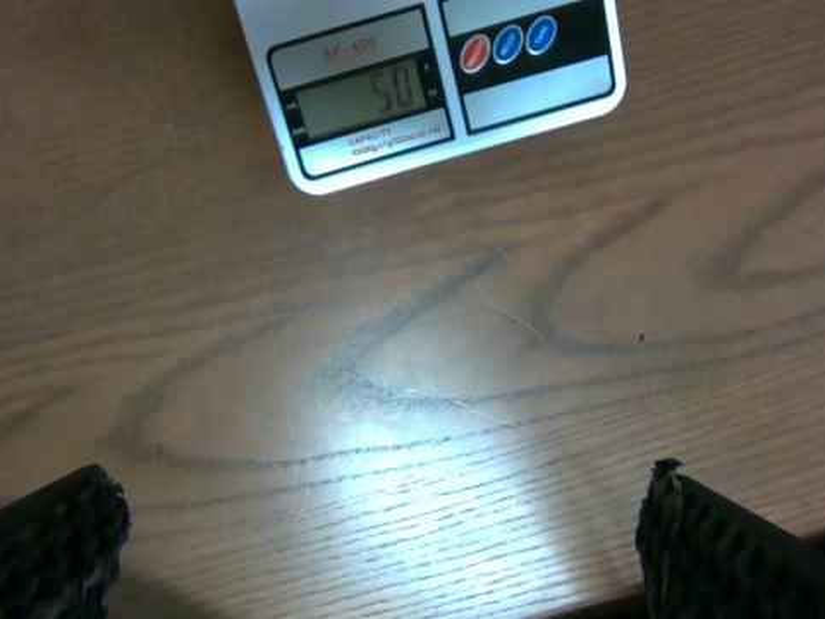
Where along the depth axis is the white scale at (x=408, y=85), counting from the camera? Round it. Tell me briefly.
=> The depth is 23 centimeters.
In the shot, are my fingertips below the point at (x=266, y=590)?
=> No.
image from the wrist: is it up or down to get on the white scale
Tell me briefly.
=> It's up.
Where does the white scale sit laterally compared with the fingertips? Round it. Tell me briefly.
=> Roughly 1 centimeter right for the white scale.
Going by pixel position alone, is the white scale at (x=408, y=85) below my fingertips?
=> No.
